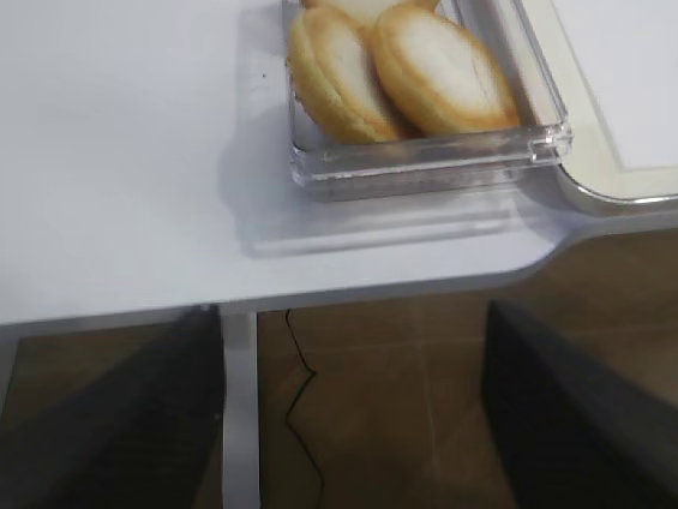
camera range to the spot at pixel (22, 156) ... 0.35 meters
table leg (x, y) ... (239, 417)
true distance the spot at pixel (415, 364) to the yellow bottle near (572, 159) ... Not found
